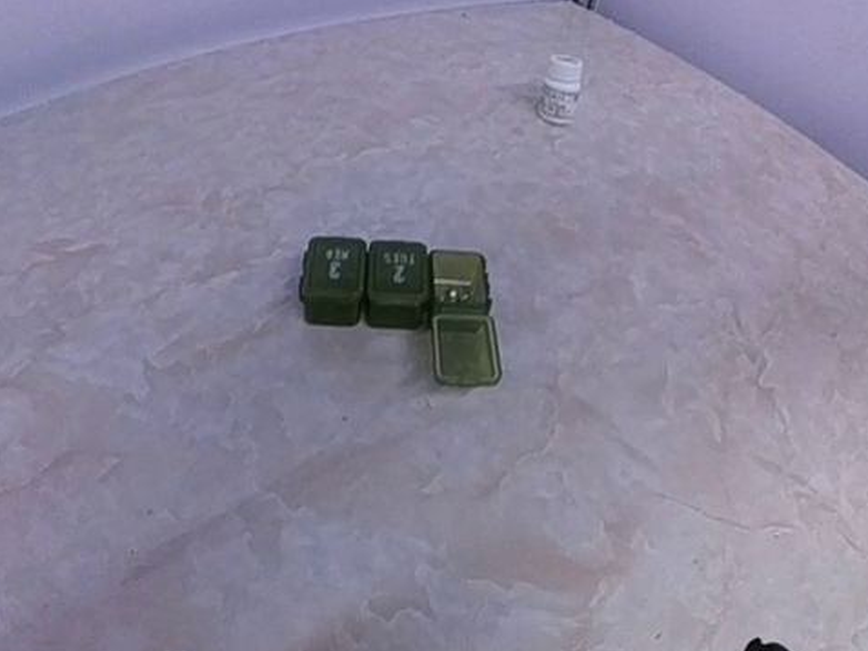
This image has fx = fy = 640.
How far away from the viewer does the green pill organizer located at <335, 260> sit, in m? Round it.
0.30 metres
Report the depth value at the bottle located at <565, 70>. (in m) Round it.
0.44 metres
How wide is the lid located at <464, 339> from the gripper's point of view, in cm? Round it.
3 centimetres
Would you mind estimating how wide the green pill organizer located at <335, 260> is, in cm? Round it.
3 centimetres
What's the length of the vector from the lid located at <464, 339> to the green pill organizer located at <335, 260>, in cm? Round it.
7 centimetres
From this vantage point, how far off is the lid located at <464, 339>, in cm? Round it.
29 centimetres
